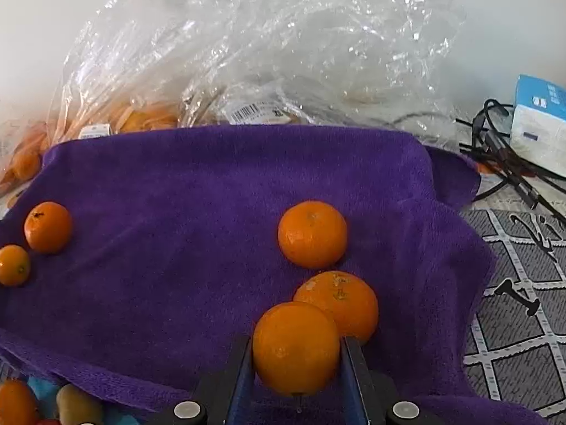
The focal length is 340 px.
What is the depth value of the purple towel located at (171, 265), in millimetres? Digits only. 204
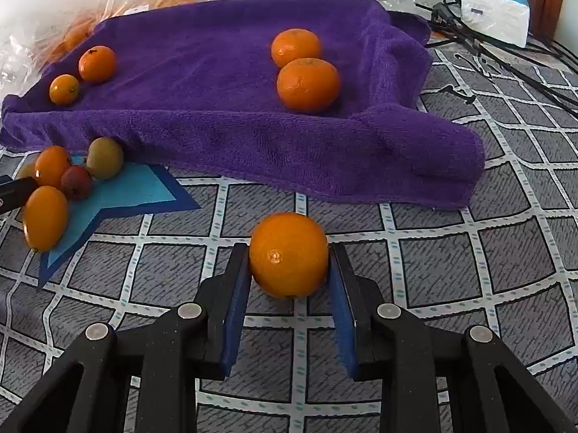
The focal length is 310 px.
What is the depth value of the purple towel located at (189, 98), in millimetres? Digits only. 225
